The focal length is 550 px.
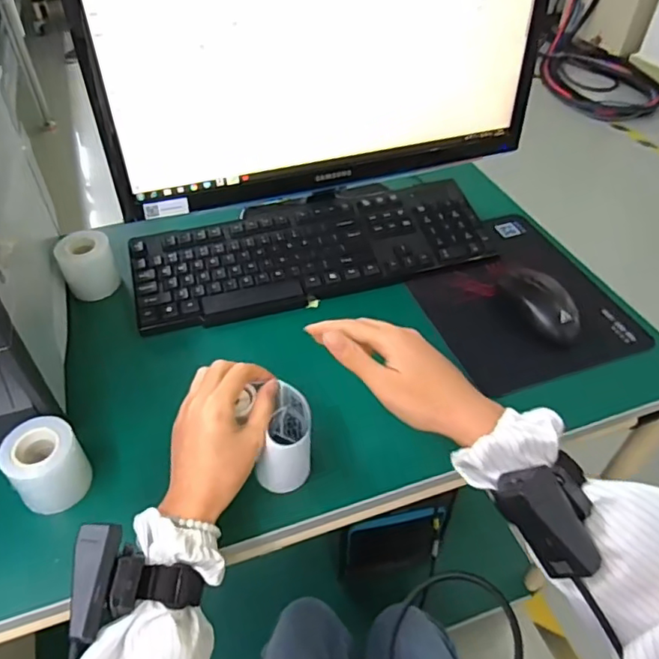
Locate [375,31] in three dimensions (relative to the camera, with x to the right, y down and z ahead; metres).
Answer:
(0.049, -0.319, 0.588)

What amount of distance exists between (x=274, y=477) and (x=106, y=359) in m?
0.249

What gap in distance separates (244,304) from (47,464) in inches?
10.64

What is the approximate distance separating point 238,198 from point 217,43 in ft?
0.569

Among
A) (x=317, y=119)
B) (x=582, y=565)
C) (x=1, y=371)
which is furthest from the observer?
(x=317, y=119)

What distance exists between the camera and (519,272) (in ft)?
2.172

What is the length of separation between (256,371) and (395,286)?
264 mm

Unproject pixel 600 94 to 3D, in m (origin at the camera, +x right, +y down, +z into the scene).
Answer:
(1.135, -0.995, 2.401)

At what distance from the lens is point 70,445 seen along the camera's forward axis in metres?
0.465

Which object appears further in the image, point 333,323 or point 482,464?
point 333,323

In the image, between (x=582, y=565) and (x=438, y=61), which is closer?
(x=582, y=565)

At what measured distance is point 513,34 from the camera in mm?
634

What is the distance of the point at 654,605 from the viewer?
0.356 meters

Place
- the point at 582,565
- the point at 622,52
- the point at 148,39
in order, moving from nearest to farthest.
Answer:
the point at 582,565
the point at 148,39
the point at 622,52

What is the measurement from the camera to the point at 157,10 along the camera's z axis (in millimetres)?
506

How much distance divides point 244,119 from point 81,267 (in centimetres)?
25.8

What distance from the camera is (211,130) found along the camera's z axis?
595 mm

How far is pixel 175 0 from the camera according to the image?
0.507 m

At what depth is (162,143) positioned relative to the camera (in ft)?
1.921

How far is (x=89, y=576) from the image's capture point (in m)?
0.353

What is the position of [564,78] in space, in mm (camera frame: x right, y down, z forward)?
(1037, -1119, 2517)

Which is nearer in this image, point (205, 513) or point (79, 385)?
point (205, 513)

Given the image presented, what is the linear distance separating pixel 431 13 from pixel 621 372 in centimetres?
42.7
